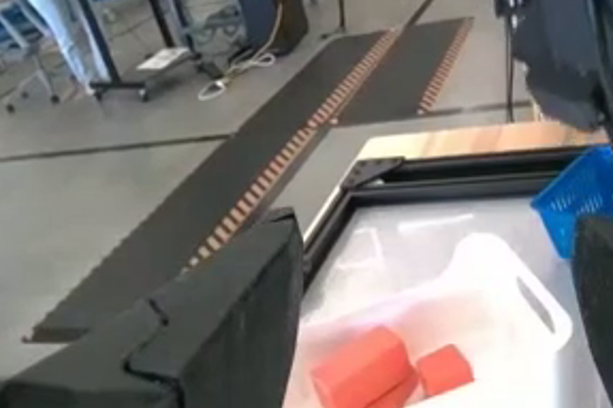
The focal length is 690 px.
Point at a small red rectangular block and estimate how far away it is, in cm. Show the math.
Pixel: (445, 368)
Edges: (419, 379), (467, 360)
Apparent span = sqrt((467 - 419)**2 + (379 - 360)**2) = 52 px
Actual span ~ 3.4 cm
Depth = focal length * actual span / apparent span = 690 * 3.4 / 52 = 45.1 cm
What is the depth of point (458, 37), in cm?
372.5
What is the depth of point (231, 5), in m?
4.617
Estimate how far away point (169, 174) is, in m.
3.078
